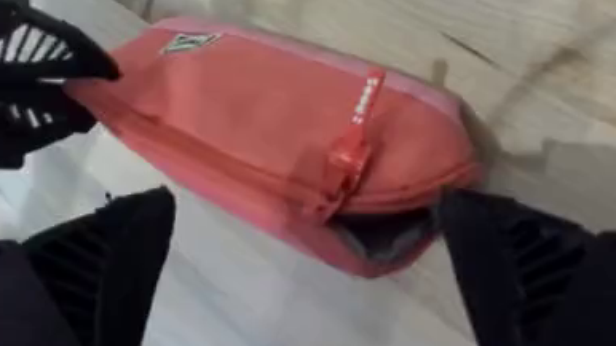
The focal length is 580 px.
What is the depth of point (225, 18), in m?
0.370
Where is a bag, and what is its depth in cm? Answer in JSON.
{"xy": [308, 137], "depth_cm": 27.4}
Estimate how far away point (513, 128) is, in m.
0.289
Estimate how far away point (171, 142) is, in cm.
30.1
